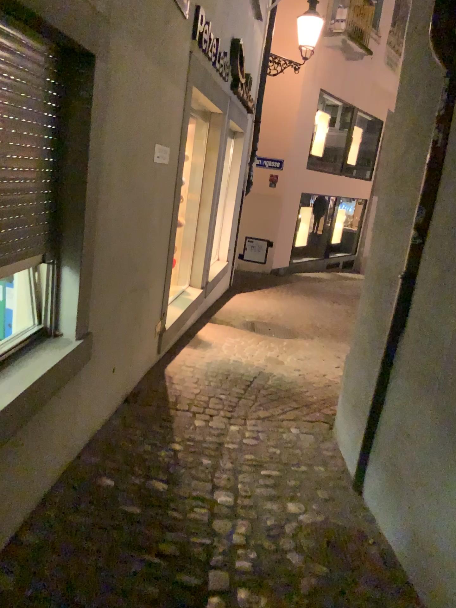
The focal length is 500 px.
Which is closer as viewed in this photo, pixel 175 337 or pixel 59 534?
pixel 59 534

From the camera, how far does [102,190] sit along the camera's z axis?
2.26 metres

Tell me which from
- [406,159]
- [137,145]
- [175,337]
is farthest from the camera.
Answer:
[175,337]

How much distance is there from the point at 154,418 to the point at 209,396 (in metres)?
0.60

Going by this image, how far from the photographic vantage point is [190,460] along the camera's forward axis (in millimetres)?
2680

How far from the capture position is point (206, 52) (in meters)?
4.04

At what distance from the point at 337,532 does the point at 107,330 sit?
4.78 ft

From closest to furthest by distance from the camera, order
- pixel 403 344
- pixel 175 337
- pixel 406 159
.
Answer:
pixel 403 344
pixel 406 159
pixel 175 337

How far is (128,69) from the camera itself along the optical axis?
2293 mm

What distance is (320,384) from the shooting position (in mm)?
4172

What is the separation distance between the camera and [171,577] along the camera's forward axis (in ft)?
5.99

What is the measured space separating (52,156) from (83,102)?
25 cm

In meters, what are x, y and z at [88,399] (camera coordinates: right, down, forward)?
(-0.68, 0.50, 2.47)

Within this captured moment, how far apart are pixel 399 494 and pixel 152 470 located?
1.17 metres

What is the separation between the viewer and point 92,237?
2184mm

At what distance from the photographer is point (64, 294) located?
7.07 ft

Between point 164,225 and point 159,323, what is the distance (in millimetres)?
779

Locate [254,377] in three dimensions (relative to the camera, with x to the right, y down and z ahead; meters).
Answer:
(0.22, 0.66, 4.16)

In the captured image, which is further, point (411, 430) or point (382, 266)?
point (382, 266)

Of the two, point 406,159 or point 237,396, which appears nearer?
point 406,159

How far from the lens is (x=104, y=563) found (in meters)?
1.83

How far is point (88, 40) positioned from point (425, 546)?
223cm

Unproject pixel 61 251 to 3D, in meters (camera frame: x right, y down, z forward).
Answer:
(-0.69, -0.19, 2.09)
